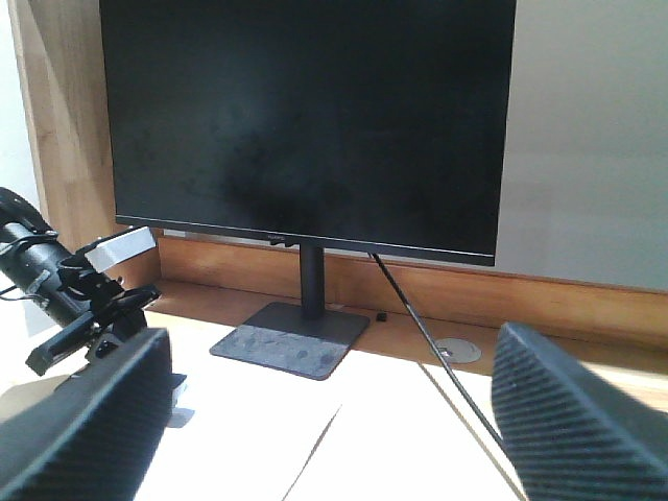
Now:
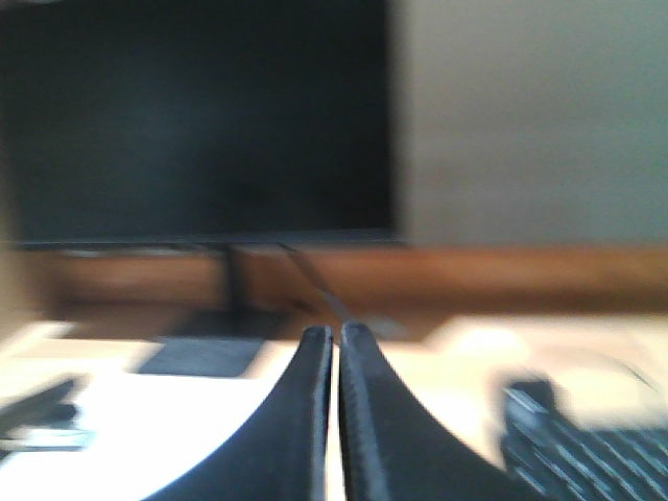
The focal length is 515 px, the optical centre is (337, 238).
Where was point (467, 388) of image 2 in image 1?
hidden
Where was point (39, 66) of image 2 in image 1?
[166, 56]
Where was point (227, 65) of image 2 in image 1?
[342, 70]
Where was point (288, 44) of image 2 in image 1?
[406, 54]
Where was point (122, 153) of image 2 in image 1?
[231, 146]
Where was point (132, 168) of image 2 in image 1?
[238, 161]
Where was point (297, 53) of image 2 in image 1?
[414, 64]
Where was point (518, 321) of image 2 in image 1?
[611, 364]
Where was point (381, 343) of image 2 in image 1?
[460, 365]
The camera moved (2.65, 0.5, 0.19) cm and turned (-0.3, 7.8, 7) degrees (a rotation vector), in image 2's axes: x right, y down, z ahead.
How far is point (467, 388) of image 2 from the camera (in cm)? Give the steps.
In image 1: hidden, so can't triangulate
Depth ~ 56.2 cm
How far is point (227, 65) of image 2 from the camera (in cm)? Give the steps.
In image 1: (342, 70)
Lens distortion: small
Without the rotation = (342, 70) rotated by (0.3, -7.8, -7) degrees = (251, 70)
Parallax in x = 251 - 227 = 24 px
Pixels from centre = 251 - 337 = -86 px
Depth = (focal length * move right - pixels from centre * move ahead) / parallax = (515 * 2.65 - (-86) * 0.19) / 24 = (1364.75 - (-16.34)) / 24 = 1381.09 / 24 = 57.5 cm
